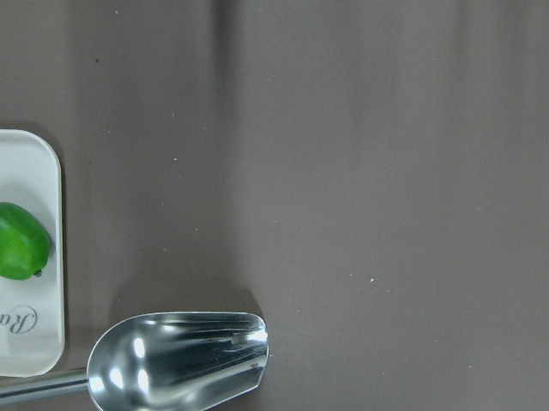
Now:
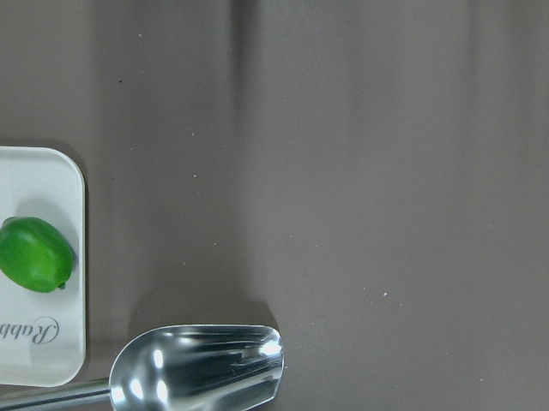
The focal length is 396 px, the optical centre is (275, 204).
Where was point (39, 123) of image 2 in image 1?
[12, 104]
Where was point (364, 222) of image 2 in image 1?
[351, 206]
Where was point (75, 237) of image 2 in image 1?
[52, 223]
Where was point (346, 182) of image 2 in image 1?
[332, 166]
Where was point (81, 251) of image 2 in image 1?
[58, 237]
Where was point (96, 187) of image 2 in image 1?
[73, 171]
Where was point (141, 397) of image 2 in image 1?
[121, 387]
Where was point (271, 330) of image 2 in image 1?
[256, 318]
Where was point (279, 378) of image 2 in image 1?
[264, 366]
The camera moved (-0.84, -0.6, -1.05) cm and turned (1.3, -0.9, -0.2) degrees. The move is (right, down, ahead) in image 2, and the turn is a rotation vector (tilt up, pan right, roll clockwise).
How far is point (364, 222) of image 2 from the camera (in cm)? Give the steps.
In image 1: (351, 206)
Lens distortion: small
Corrected for the turn = (351, 206) rotated by (-1.3, 0.9, 0.2) degrees = (357, 215)
Shift in x = 357 − 364 = -7 px, too small to triangulate
Depth by eye ≈ 35.5 cm
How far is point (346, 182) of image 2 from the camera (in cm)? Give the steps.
In image 1: (332, 166)
Lens distortion: small
Corrected for the turn = (332, 166) rotated by (-1.3, 0.9, 0.2) degrees = (338, 175)
Shift in x = 338 − 346 = -8 px, too small to triangulate
Depth by eye ≈ 35.2 cm
